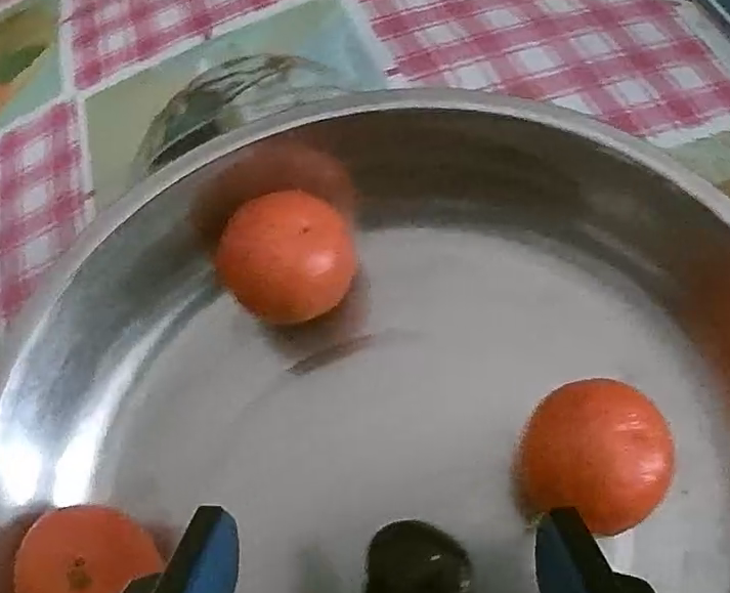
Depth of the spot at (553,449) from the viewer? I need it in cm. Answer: 13.0 centimeters
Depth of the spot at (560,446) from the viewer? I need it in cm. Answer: 13.0 centimeters
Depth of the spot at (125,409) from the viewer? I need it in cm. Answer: 17.1 centimeters
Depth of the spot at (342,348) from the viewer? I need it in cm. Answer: 17.5 centimeters
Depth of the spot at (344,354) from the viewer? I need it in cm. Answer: 17.4 centimeters
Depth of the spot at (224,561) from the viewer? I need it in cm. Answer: 10.4 centimeters
